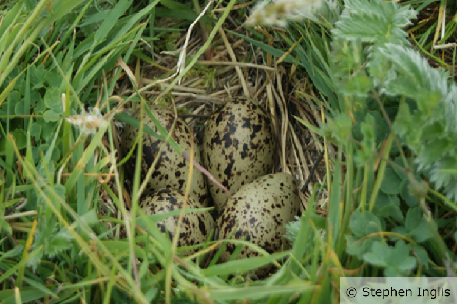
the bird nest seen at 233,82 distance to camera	30.5 centimeters
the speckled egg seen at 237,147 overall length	4.4 centimeters
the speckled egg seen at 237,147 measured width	2.8 centimeters
